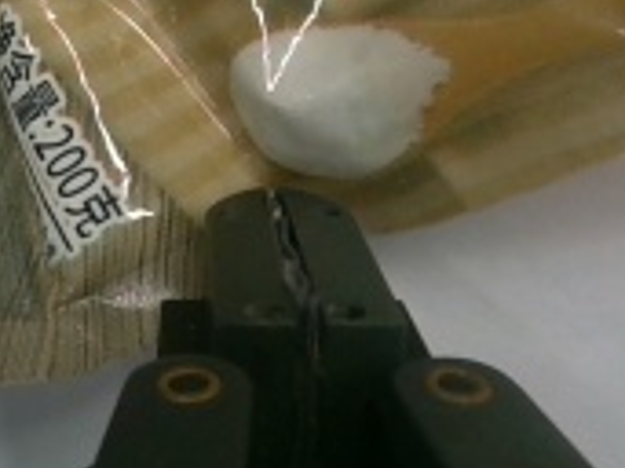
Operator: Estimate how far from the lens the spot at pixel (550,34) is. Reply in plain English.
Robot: I'd say 0.096m.
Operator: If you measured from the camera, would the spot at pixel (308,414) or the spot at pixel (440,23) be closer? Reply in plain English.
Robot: the spot at pixel (308,414)
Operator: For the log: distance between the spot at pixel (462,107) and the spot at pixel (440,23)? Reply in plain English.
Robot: My estimate is 0.011m.
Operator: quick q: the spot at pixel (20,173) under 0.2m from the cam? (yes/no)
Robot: Yes
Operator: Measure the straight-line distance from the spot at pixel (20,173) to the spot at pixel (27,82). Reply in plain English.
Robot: Roughly 0.012m in a straight line.
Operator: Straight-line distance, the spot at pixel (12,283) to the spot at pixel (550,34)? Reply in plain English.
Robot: 0.072m or so.
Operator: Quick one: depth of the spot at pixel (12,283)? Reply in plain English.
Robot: About 0.098m.
